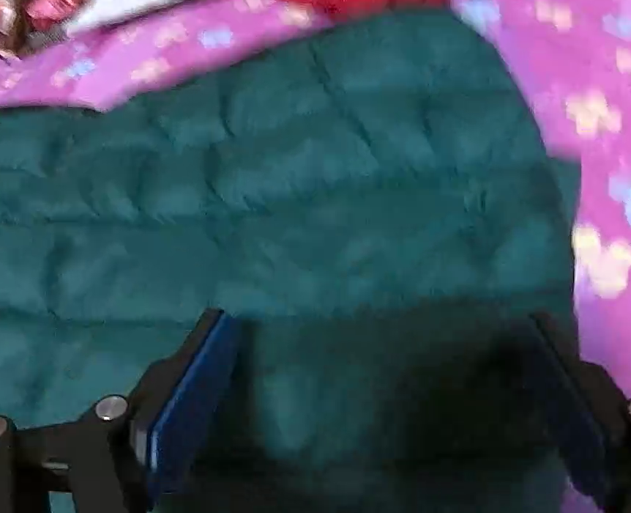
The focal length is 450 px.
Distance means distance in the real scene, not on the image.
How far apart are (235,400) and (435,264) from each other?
0.071 m

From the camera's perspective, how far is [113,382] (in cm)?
13.0

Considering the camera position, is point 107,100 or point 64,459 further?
point 107,100

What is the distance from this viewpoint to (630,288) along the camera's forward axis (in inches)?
6.85

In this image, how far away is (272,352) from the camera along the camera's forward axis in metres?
0.129

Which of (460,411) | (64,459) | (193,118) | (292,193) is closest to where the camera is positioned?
(64,459)

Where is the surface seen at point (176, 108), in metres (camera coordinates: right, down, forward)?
(-0.066, -0.066, 0.193)

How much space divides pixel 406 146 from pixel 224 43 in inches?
12.92

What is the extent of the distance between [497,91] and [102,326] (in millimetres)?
171

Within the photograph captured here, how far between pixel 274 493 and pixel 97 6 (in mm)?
643

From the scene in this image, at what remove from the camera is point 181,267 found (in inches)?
5.97

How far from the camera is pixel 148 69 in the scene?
419mm

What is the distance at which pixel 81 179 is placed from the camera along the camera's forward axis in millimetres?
184

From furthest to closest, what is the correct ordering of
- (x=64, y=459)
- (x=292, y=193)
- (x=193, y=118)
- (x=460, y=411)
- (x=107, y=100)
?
(x=107, y=100), (x=193, y=118), (x=292, y=193), (x=460, y=411), (x=64, y=459)

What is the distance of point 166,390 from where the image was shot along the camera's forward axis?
8.7cm

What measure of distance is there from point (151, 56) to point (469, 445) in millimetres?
479

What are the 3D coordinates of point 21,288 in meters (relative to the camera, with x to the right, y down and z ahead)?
(-0.122, 0.017, 0.157)

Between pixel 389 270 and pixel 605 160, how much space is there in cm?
17.4

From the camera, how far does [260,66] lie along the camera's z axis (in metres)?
0.191

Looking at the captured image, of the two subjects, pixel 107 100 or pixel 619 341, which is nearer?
pixel 619 341

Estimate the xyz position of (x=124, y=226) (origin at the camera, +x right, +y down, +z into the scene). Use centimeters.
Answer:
(-7.6, -1.0, 16.8)

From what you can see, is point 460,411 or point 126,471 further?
point 460,411

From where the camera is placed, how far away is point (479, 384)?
0.111 meters
